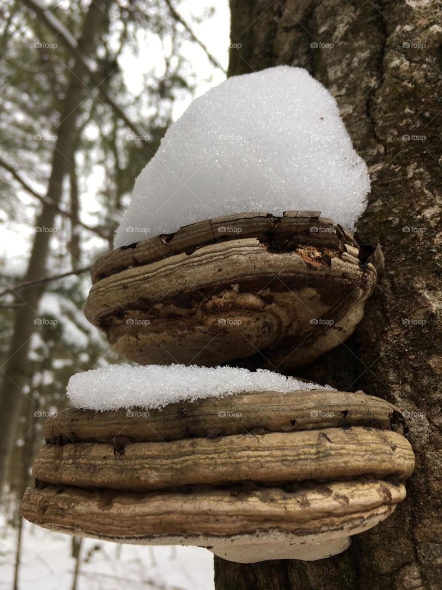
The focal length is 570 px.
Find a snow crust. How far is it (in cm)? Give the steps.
Pixel: (171, 386)
Endpoints: (67, 388), (331, 388)
Size in the image = 331 - 67 = 264 px
Actual size ≈ 10.5 cm
Distance from the camera = focal length * actual size / size in the image = 570 * 10.5 / 264 = 22.7 cm
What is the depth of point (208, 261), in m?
0.225
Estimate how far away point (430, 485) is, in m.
0.238
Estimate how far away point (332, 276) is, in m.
0.231
